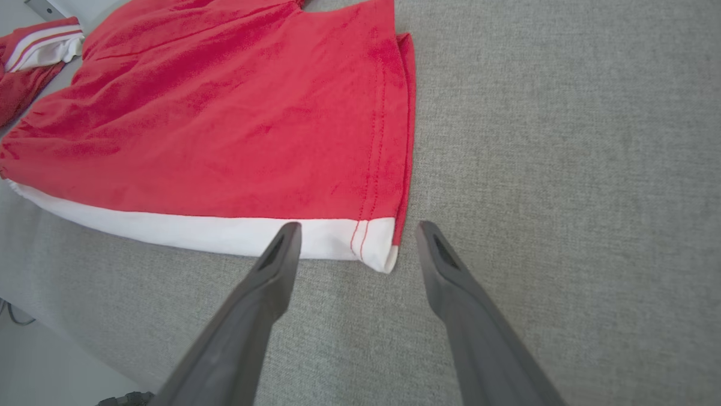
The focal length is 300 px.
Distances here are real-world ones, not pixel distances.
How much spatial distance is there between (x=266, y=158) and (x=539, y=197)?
13.5 cm

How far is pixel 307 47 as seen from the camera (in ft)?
0.597

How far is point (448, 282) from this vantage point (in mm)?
79

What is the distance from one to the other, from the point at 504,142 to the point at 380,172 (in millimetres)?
56

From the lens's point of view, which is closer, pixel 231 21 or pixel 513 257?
pixel 513 257

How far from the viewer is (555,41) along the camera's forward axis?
139mm

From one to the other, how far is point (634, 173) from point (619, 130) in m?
0.020

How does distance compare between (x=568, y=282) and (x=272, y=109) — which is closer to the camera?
(x=568, y=282)

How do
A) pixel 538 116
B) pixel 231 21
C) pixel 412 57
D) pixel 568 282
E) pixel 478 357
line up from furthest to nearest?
pixel 231 21 → pixel 412 57 → pixel 538 116 → pixel 568 282 → pixel 478 357

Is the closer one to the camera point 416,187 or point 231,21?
point 416,187

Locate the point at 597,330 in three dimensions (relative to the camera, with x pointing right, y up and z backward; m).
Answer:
(0.081, -0.044, -0.097)

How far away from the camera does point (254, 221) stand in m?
0.148

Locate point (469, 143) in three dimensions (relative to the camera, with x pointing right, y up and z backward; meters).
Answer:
(0.050, 0.027, -0.133)

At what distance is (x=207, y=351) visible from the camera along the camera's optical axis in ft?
0.200

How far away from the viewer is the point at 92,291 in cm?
18.7

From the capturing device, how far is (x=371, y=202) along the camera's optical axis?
0.132 metres

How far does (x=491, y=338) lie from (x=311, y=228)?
0.089 m

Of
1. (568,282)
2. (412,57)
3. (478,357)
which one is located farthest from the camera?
(412,57)

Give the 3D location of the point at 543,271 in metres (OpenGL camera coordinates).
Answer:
(0.069, -0.026, -0.108)

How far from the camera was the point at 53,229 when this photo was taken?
219 millimetres

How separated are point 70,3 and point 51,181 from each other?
0.922 meters

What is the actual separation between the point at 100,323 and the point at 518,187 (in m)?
0.246

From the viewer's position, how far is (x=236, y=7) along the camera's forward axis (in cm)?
21.3
